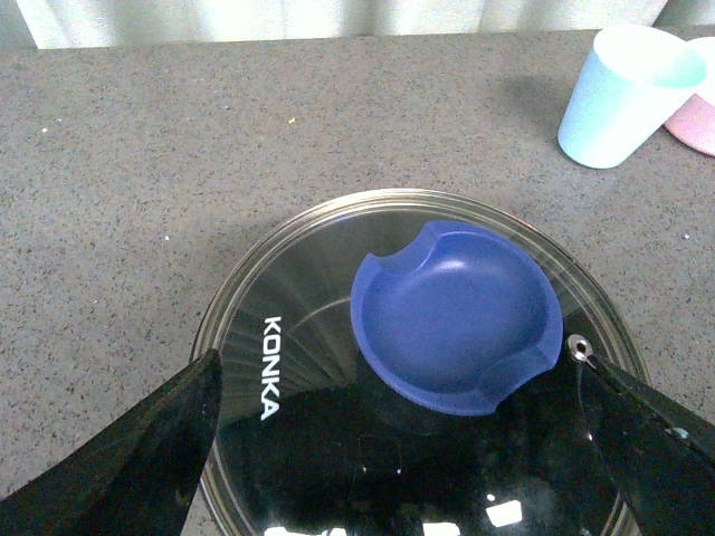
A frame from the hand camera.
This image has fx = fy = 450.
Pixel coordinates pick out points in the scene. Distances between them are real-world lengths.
distance the spot at pixel x=244, y=56 and the spot at pixel x=444, y=83
Roughly is fine. 19 centimeters
need distance the spot at pixel x=154, y=29 to the spot at pixel x=246, y=262
Roughly is fine. 34 centimeters
camera to the spot at pixel x=154, y=29 distance pls
Roughly is fine. 40 centimeters
How far does the spot at pixel x=244, y=56 lie from the point of view of this shot? Roughly is fine. 41 centimeters
Work out how far the spot at pixel x=416, y=75 is from the spot at pixel x=69, y=174. Roughly is fine. 30 centimeters
Compare the depth of the spot at pixel x=175, y=476 and the spot at pixel x=69, y=174. Which is farther? The spot at pixel x=69, y=174
Tell me whether the spot at pixel x=246, y=262 is closer to the camera than the spot at pixel x=416, y=75. Answer yes or no. Yes
Is distance camera to the spot at pixel x=444, y=83 smaller than 20 centimeters? Answer yes or no. No
